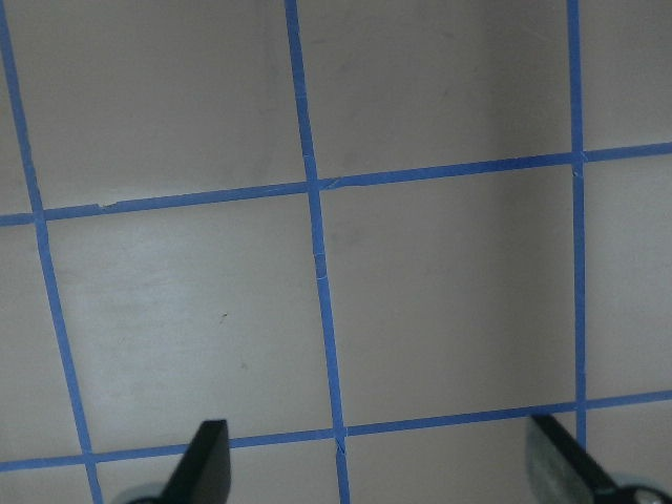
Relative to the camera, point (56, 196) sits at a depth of 43.2 cm.
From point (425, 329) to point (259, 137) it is 23.3 cm.
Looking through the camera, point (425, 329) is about 46.2 cm away.
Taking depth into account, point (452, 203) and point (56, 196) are 35.3 cm apart.
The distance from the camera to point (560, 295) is 45.9 cm.
